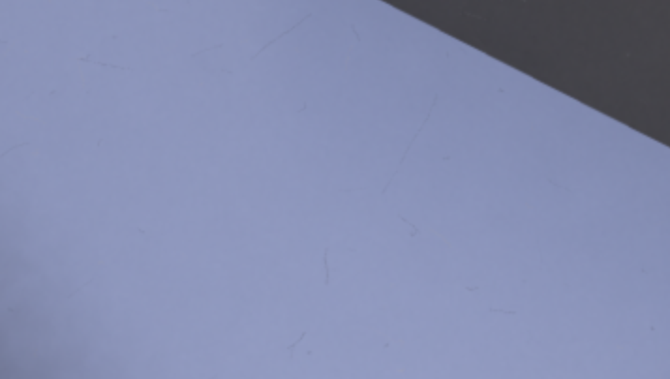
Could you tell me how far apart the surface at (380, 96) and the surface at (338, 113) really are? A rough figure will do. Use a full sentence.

The estimated distance from the surface at (338, 113) to the surface at (380, 96) is 0.02 m.

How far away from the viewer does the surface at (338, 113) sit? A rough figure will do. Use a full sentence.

The distance between the camera and the surface at (338, 113) comes out to 0.78 m.

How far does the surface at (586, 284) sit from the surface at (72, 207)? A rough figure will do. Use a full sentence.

The 3D distance between the surface at (72, 207) and the surface at (586, 284) comes to 0.22 m.

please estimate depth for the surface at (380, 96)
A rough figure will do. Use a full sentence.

Looking through the camera, the surface at (380, 96) is about 0.78 m away.

